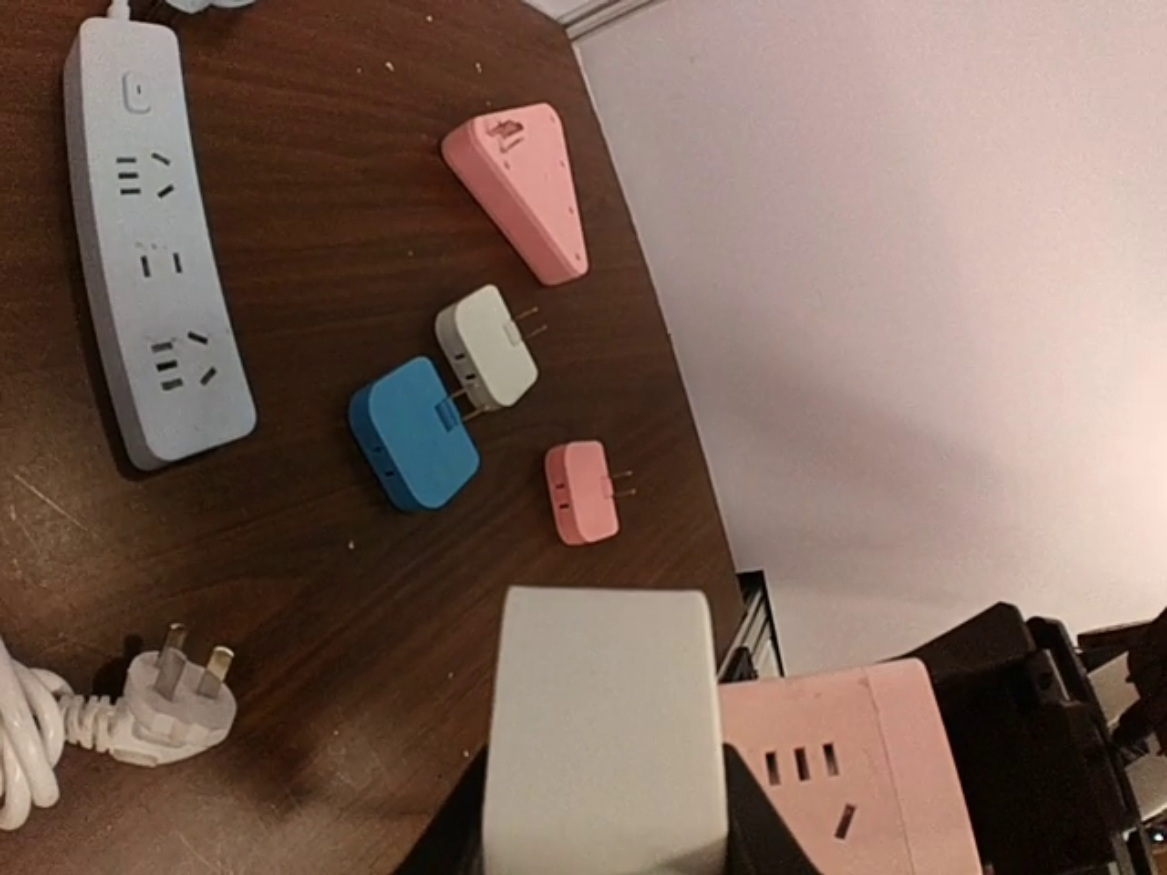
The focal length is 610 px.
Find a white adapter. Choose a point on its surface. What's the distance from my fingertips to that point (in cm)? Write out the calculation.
Where the fingertips would meet: at (606, 772), depth: about 9.3 cm
White adapter: at (480, 336), depth: about 32.9 cm
Forward = object depth - fingertip depth = 32.9 - 9.3 = 23.6 cm
Right of the fingertips: about -6.7 cm
Down from the fingertips: about -11.8 cm
Total distance = sqrt(forward^2 + right^2 + down^2) = sqrt(23.6^2 + (-6.7)^2 + (-11.8)^2) = 27.2 cm
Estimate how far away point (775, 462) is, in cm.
67.6
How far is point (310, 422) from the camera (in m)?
0.241
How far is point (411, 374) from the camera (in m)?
0.276
